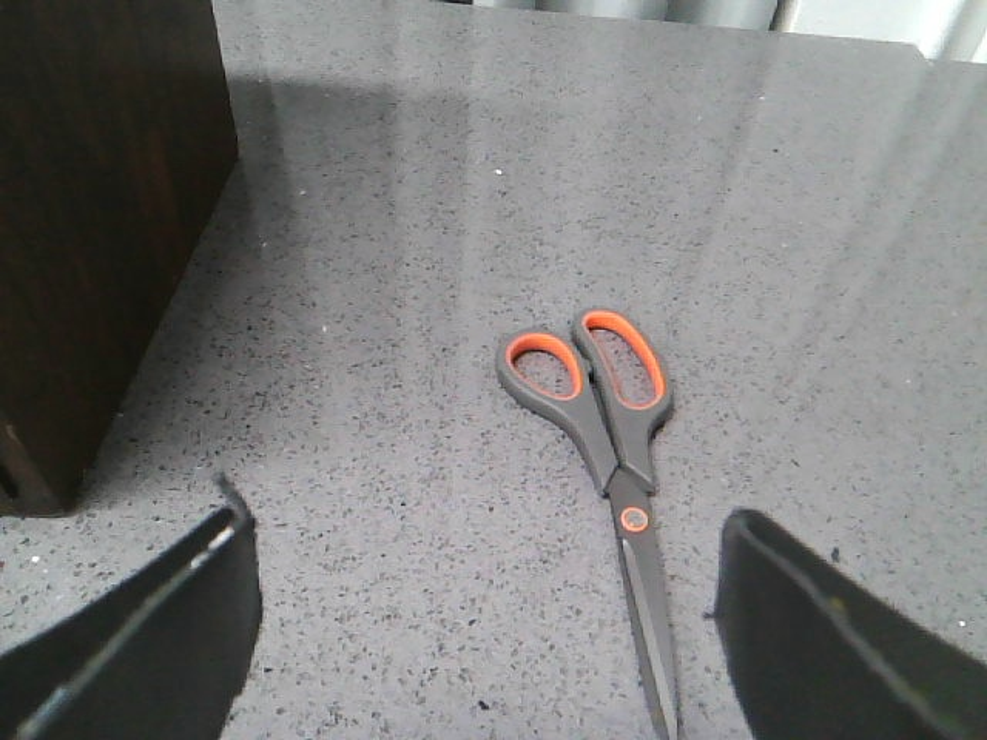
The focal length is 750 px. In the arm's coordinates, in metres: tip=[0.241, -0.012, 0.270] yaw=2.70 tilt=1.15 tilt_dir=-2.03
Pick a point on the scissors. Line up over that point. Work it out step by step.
Scissors: pixel (611, 427)
Spot straight below the gripper: below the picture
Offset right in the picture ≈ 0.055 m
Offset up in the picture ≈ 0.149 m
Picture right, in the arm's axes = (cos(yaw), sin(yaw)) = (cos(2.70), sin(2.70)) = (-0.904, 0.427)
Picture up, in the arm's axes = (-sin(yaw), cos(yaw)) = (-0.427, -0.904)
Move = offset right · picture right + offset up · picture up = 0.055 · (-0.904, 0.427) + 0.149 · (-0.427, -0.904) = (-0.113, -0.111) m
Target = tip + move = (0.241, -0.012) + (-0.113, -0.111) = (0.128, -0.123) m
Distance to move = √((-0.113)² + (-0.111)²) = 0.158 m
Already lined up (within 0.02 m)? 0.158 ≥ 0.02, so no
